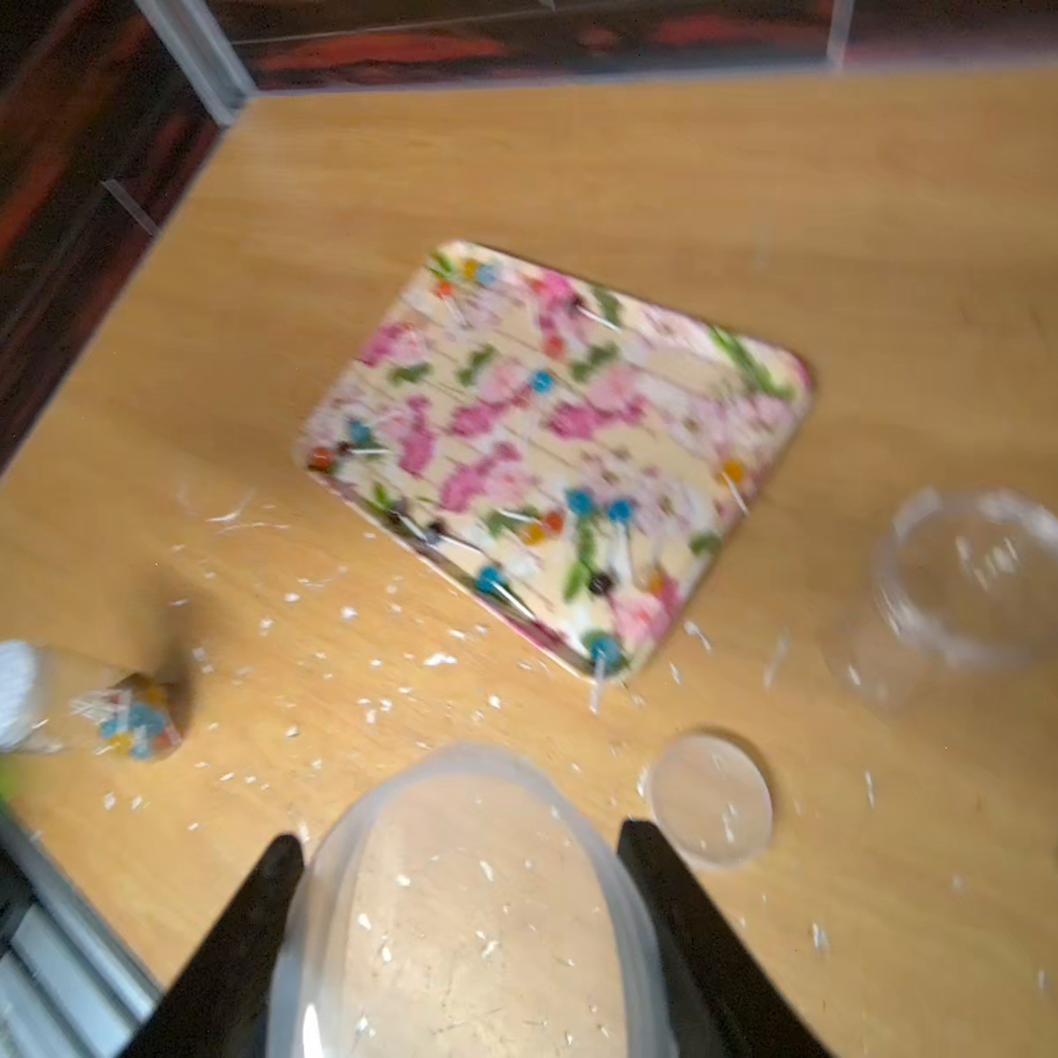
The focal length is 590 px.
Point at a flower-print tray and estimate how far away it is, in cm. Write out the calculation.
Location: (546, 428)
Endpoints: (450, 578), (651, 304)
Size in pixels = sqrt((651 - 450)^2 + (578 - 304)^2) = 340 px
Real size ≈ 21.4 cm
Depth = focal length * real size / size in pixels = 590 * 21.4 / 340 = 37.1 cm
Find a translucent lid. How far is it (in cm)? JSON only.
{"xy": [469, 931], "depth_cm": 8.8}
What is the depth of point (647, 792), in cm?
29.5
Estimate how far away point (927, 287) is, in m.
0.341
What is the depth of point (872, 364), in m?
0.336
